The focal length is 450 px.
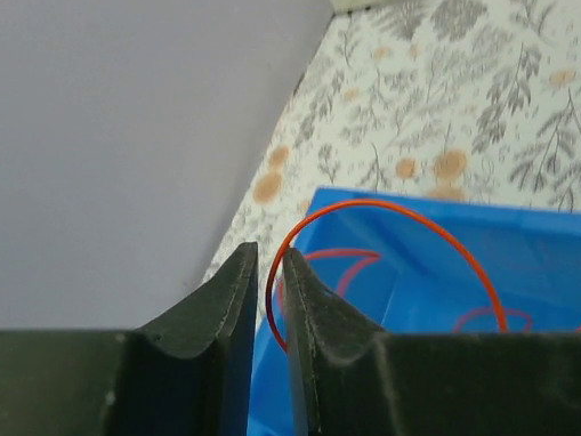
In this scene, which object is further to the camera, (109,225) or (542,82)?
(109,225)

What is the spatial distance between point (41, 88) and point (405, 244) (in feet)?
1.033

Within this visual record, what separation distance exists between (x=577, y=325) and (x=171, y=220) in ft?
1.177

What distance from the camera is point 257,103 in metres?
0.527

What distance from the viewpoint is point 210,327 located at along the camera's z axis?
0.080m

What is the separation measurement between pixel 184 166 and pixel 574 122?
0.349 metres

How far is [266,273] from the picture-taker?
1.449 ft

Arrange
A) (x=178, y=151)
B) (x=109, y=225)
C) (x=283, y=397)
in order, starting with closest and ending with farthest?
(x=283, y=397) → (x=109, y=225) → (x=178, y=151)

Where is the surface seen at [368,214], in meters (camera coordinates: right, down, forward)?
(0.046, -0.003, 0.267)

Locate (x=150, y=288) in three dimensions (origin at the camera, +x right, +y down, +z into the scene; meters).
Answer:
(-0.145, 0.072, 0.460)

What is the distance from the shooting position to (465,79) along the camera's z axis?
1.328 feet

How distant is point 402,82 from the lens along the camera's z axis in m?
0.449

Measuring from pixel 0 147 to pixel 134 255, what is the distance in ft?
0.507

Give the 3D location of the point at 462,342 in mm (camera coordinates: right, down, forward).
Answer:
(13, 9, 34)

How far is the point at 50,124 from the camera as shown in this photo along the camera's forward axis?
1.207 feet

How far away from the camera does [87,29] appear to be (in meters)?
0.377

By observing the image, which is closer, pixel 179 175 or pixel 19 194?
pixel 19 194

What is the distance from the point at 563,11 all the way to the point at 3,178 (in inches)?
19.06

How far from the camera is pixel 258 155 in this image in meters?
0.539

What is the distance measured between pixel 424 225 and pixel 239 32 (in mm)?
351

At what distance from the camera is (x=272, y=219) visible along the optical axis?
1.544 feet

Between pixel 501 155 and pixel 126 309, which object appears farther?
pixel 126 309

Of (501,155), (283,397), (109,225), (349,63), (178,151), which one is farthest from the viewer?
(349,63)
